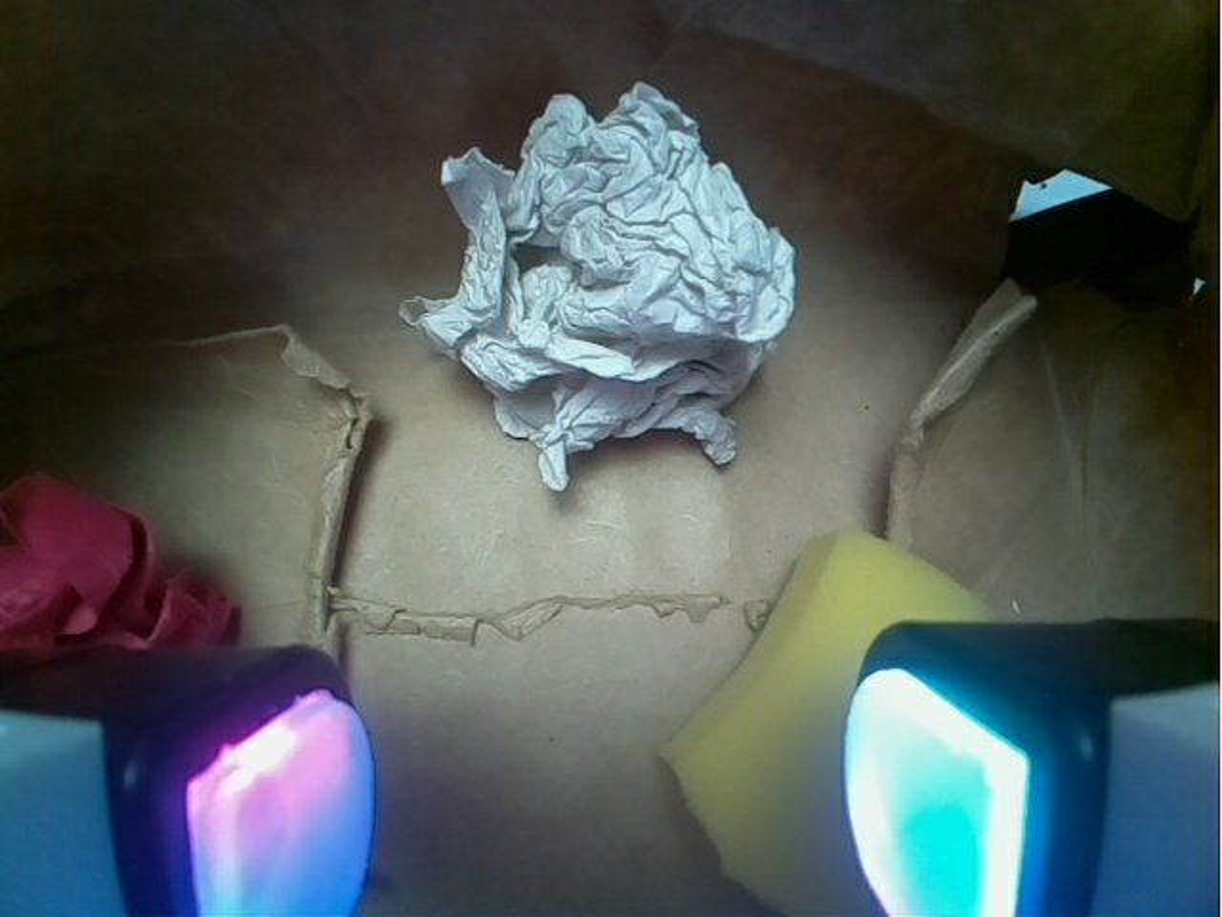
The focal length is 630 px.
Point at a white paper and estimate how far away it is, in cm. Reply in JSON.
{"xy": [615, 258], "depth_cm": 9.2}
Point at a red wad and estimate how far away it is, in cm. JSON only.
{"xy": [86, 575], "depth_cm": 8.4}
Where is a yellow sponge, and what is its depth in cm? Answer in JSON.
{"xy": [793, 734], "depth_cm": 8.9}
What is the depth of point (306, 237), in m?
0.130
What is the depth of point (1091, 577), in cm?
12.4
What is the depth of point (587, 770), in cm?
11.4
